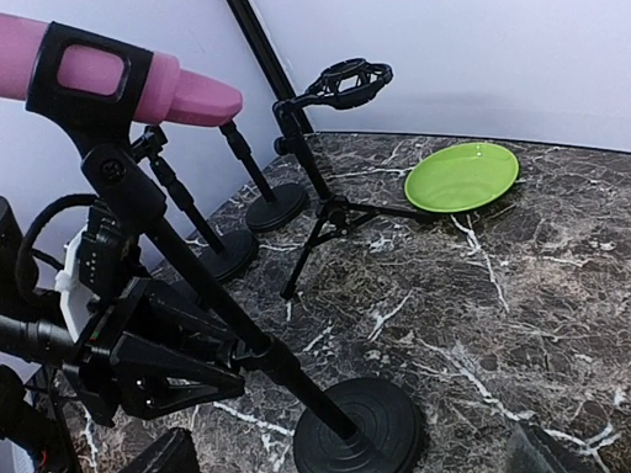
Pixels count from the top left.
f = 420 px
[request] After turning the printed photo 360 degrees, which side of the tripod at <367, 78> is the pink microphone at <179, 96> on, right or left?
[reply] Left.
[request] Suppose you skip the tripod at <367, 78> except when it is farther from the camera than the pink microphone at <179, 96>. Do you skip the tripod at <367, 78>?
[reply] No.
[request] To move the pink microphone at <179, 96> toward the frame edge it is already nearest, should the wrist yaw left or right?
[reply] Right.
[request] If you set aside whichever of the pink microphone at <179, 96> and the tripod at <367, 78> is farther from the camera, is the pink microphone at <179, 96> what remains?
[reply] Yes.
